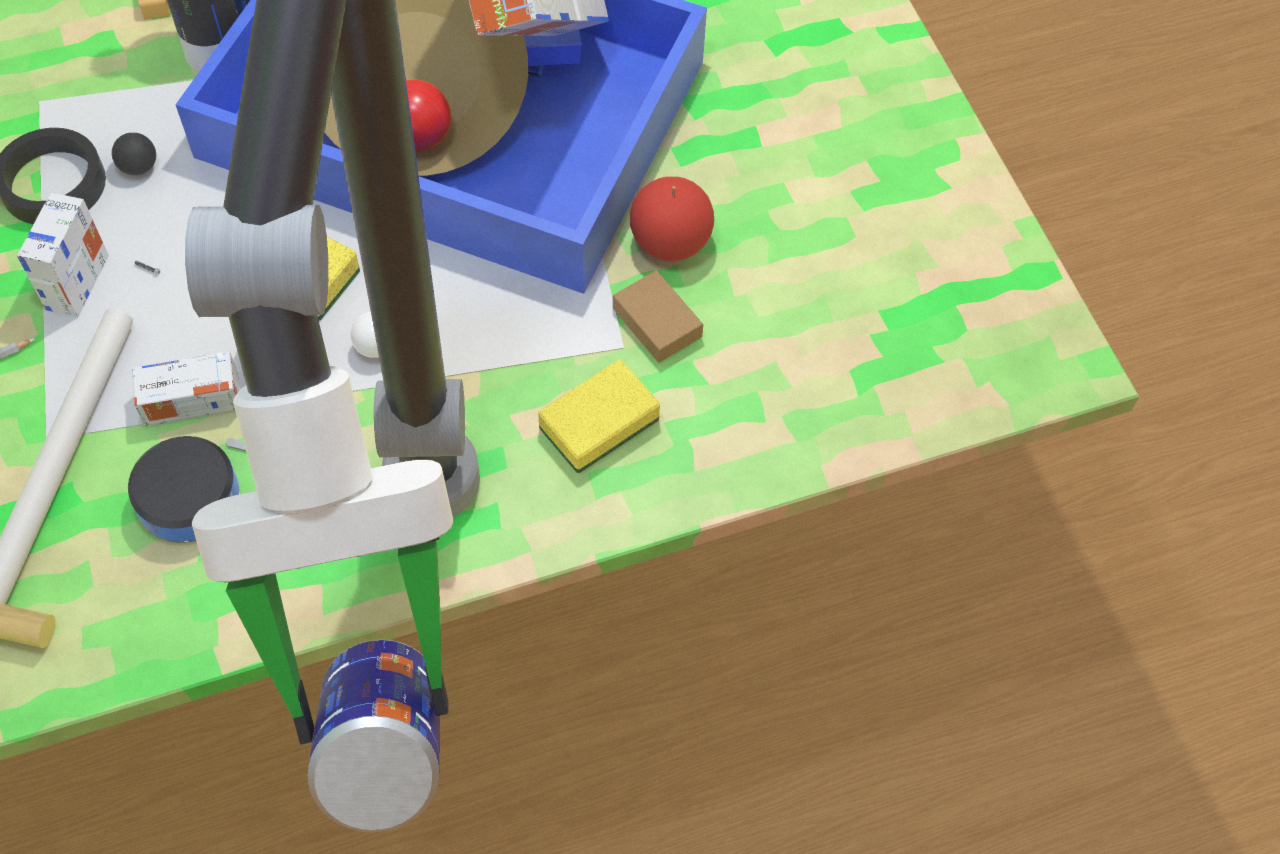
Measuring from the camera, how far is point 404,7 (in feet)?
4.984

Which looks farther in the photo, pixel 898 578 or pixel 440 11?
pixel 898 578

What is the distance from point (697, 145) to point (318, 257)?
73.0cm

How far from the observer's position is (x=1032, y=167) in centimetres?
239.6

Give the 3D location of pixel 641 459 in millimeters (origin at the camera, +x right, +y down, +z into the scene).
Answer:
(1, 28, 1365)

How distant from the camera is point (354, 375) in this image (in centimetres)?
140.0

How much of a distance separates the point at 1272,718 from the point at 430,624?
4.594ft

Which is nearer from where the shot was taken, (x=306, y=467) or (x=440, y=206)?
(x=306, y=467)

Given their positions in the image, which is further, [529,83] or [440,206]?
[529,83]

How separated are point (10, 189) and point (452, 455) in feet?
1.806

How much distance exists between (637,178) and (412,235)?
0.459m

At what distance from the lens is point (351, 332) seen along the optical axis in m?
1.388

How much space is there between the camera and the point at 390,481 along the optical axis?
2.984 ft

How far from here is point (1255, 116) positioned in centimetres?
245.4

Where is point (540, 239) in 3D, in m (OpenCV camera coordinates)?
(-0.087, -0.164, 1.401)

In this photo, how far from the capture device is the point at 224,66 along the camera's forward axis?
58.53 inches

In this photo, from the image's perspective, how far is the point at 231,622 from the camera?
1.285 m
